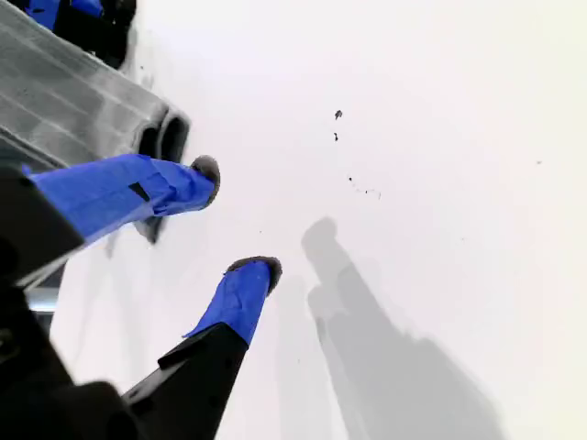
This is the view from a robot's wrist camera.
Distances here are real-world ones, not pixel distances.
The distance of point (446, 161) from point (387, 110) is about 2.9cm.
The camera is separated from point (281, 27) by 18.7cm.
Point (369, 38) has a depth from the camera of 14.0cm.
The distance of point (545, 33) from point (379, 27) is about 5.6cm.
